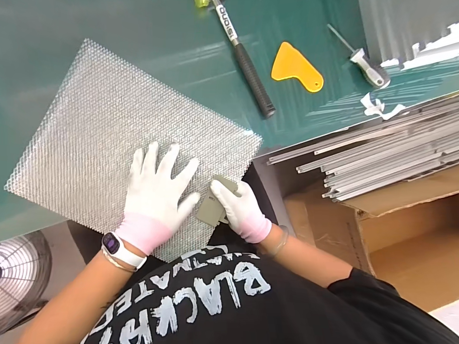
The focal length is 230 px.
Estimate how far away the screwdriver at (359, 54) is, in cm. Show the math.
Edge pixels: (326, 24), (388, 86)
Physical size across the view ≈ 16.2 cm
Apparent size = √((388 - 326)² + (86 - 24)²) = 88 px
Depth = focal length · physical size / apparent size = 230 · 16.2 / 88 = 42.3 cm
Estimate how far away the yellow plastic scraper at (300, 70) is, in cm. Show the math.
Edge pixels: (273, 64), (324, 82)
Physical size across the view ≈ 10.3 cm
Apparent size = √((324 - 273)² + (82 - 64)²) = 54 px
Depth = focal length · physical size / apparent size = 230 · 10.3 / 54 = 43.9 cm
